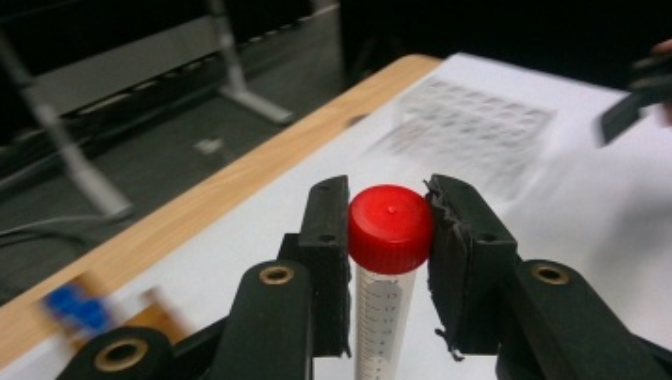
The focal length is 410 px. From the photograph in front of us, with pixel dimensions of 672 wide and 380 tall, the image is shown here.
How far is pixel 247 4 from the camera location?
2.331 metres

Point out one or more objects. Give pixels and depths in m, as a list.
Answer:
- red screw cap (390, 230): 0.092 m

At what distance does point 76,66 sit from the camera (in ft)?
4.895

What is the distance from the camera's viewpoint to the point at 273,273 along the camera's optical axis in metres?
0.073

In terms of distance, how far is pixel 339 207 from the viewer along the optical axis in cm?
8.9

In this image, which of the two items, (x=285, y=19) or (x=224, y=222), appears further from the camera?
(x=285, y=19)

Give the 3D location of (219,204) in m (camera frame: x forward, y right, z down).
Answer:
(0.506, -0.142, 0.018)

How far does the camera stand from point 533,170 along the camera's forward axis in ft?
1.544

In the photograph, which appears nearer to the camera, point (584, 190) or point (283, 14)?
point (584, 190)

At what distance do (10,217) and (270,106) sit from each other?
1.050m

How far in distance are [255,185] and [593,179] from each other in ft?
1.321

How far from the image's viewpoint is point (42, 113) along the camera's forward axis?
142.7 cm

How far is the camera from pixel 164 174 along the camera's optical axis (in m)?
1.582

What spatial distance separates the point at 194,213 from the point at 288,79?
1700 millimetres

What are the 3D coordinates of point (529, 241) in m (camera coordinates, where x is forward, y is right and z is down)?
(0.392, 0.190, 0.051)

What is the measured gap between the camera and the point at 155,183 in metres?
1.548

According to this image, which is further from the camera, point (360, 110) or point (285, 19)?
point (285, 19)

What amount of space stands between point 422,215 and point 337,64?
219.4 cm
